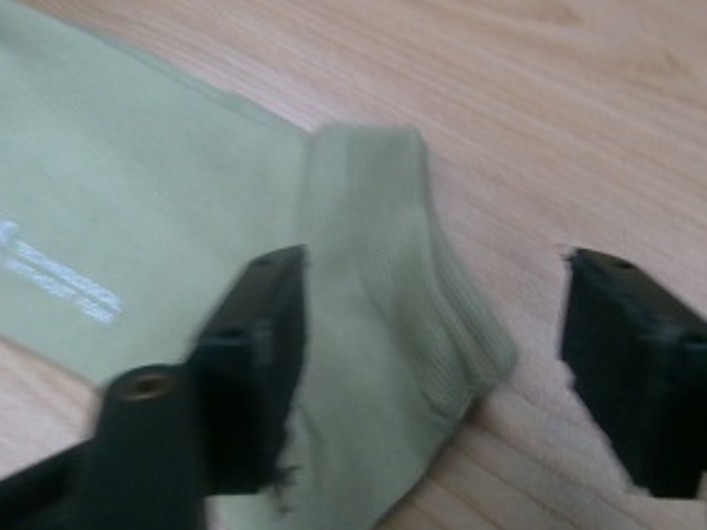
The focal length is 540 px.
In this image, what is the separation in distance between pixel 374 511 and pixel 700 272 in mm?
106

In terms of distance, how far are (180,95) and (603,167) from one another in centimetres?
11.7

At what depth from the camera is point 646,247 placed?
0.141m

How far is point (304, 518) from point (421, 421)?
0.092 ft

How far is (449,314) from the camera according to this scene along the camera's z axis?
0.116 m

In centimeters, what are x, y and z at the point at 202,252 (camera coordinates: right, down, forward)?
(-3.4, -0.3, 12.4)

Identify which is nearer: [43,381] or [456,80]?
[43,381]

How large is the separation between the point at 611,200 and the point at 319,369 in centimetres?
9.4

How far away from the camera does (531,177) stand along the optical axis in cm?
14.9

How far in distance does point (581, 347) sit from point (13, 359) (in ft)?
0.422

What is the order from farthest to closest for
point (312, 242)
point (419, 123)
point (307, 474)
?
point (419, 123) > point (312, 242) > point (307, 474)

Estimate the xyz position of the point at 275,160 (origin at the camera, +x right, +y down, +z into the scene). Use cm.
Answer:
(-1.9, -2.6, 13.6)

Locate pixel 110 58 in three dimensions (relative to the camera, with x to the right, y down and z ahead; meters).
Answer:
(-0.062, -0.053, 0.141)

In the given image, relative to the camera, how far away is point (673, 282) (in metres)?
0.138

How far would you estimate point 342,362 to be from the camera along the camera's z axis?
0.368 ft

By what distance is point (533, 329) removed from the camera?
0.441 ft

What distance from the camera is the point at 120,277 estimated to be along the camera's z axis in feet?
0.398

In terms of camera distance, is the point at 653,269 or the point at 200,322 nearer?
the point at 200,322

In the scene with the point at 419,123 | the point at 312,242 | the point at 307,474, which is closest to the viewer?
the point at 307,474

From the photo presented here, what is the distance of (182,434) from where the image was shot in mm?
61

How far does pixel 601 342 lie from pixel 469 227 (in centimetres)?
6.7

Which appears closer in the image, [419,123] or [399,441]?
[399,441]

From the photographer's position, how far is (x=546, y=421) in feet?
0.416
